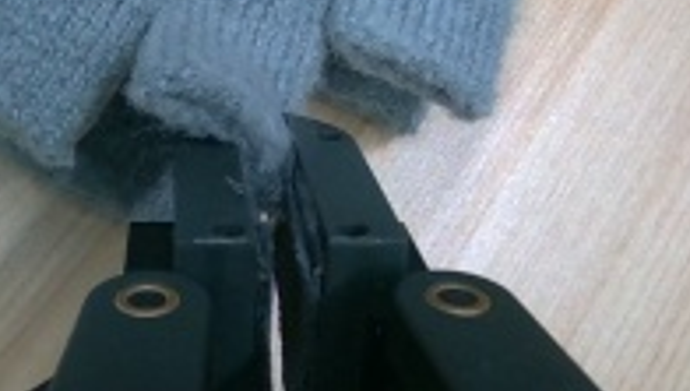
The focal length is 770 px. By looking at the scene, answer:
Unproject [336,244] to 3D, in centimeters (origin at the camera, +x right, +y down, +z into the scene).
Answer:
(-0.1, 0.5, 8.2)

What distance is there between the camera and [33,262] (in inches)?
4.70

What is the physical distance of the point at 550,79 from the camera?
0.156 m

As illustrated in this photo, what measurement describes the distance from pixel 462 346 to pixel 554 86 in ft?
0.313

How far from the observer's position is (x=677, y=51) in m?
0.166

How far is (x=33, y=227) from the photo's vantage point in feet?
0.395

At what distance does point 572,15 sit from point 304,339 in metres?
0.102

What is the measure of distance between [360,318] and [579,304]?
0.252 feet

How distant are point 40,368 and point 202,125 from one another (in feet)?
0.168

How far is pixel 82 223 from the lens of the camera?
0.404ft

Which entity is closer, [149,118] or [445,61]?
[149,118]

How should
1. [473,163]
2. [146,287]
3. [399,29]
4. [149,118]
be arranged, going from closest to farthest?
[146,287] → [149,118] → [399,29] → [473,163]

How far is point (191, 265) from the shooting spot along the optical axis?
0.082m

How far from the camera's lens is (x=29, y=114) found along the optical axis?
0.108 m

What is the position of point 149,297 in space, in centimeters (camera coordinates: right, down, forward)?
(-2.0, 1.1, 7.6)

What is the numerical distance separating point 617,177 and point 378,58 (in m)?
0.059

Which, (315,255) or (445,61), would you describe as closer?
(315,255)

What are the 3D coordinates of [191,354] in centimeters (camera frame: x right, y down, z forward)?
(-1.4, 1.4, 6.8)

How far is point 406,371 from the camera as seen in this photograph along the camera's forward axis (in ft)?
0.244

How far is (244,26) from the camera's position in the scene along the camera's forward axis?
0.111 metres

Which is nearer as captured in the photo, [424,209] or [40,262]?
[40,262]

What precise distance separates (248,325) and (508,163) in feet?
0.264

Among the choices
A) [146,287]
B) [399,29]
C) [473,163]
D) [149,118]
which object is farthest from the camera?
[473,163]
